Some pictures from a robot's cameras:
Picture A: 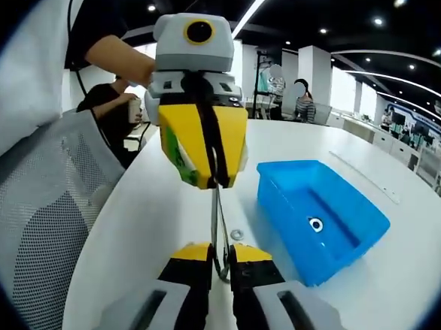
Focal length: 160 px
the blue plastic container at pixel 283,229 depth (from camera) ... 0.155 metres.
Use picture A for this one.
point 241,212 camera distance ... 0.201 metres.
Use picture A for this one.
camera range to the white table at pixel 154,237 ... 0.157 metres.
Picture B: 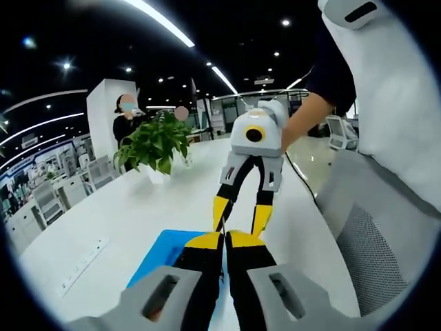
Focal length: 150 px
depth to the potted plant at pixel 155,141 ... 0.527 metres.
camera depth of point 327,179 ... 0.318 metres.
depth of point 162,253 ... 0.235 metres.
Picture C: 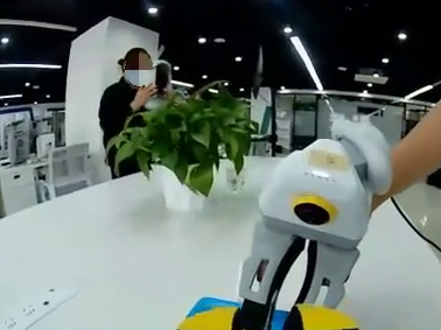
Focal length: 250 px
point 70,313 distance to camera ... 0.244 metres.
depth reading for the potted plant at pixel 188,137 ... 0.562 metres.
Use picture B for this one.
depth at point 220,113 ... 5.457 metres.
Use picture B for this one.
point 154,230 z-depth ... 0.341 metres.
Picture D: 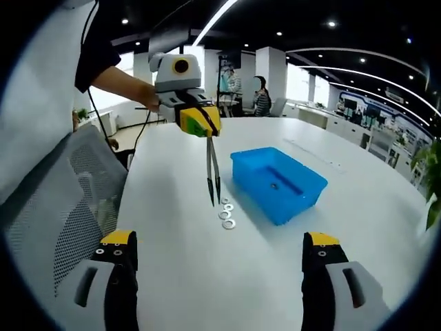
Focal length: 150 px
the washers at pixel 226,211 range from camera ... 0.226 metres.
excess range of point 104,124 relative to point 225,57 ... 1.253 metres.
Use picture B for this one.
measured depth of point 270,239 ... 0.265 metres.
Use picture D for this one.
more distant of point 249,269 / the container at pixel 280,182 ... The container at pixel 280,182.
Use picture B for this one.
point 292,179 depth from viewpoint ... 0.497 metres.
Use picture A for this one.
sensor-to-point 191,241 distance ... 0.157 metres.
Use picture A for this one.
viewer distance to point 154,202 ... 0.212 metres.
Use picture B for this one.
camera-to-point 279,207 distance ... 0.365 metres.
